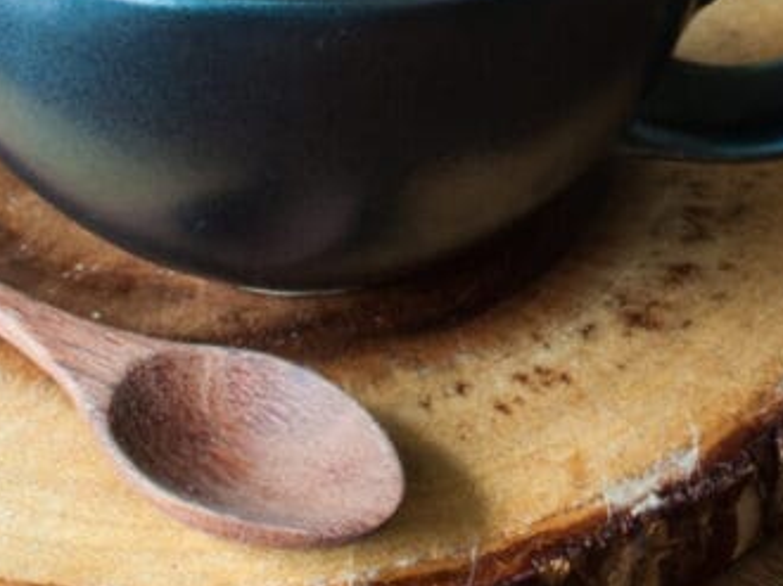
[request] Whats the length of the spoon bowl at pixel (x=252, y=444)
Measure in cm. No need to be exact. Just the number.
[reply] 4
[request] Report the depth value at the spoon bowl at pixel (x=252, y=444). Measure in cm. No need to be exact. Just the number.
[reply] 37
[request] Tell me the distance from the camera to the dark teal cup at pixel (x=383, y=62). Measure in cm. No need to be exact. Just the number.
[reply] 36
